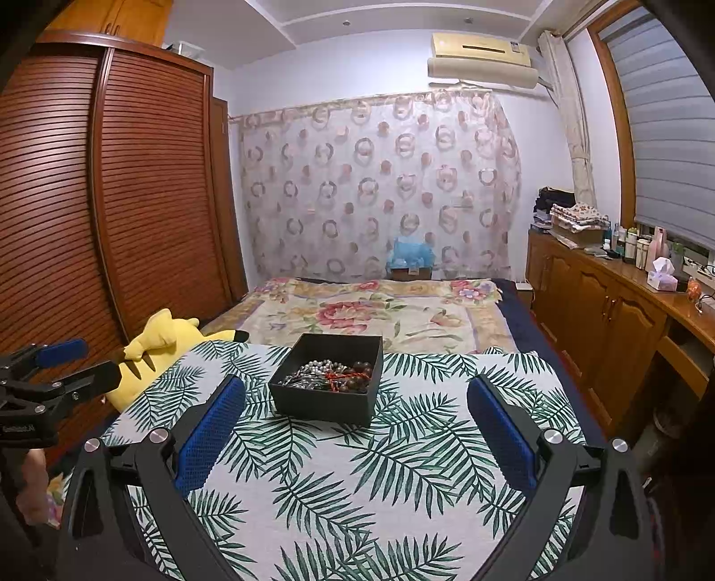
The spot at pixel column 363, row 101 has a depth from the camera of 1.8 m.
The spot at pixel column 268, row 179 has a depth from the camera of 2.1 m.
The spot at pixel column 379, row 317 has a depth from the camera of 1.2 m.
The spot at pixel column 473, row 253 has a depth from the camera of 2.0 m.
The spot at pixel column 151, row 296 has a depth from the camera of 0.9 m.
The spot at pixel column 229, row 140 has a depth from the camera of 2.0 m.
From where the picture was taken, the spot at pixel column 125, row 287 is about 0.8 m away.
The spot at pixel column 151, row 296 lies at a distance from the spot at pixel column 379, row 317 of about 1.0 m.
